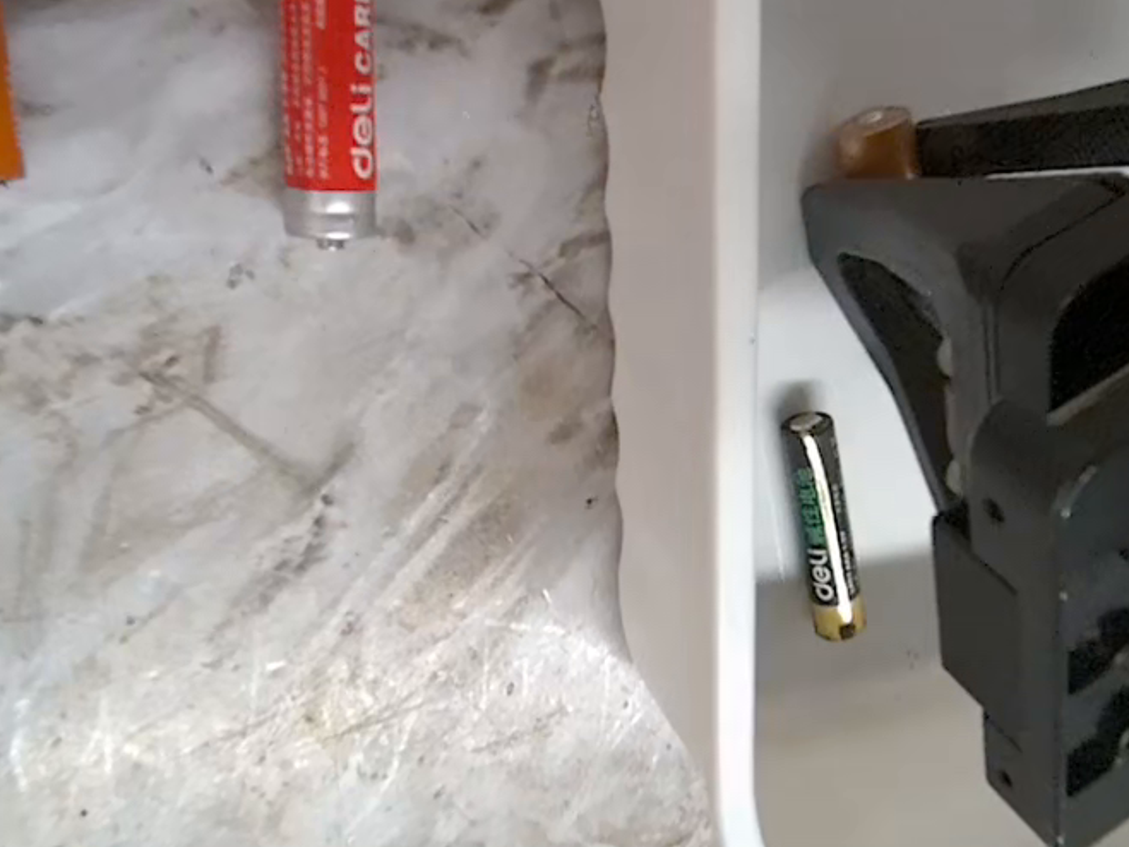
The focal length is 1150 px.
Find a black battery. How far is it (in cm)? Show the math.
Pixel: (823, 525)
Edge pixels: (804, 410), (842, 640)
Span in the image = sqrt((842 - 804)^2 + (640 - 410)^2) = 233 px
Real span ≈ 4.6 cm
Distance from the camera = focal length * real span / span in the image = 1150 * 4.6 / 233 = 22.7 cm
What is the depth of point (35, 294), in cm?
17.0
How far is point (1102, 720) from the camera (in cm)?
13.7
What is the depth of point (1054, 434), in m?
0.12
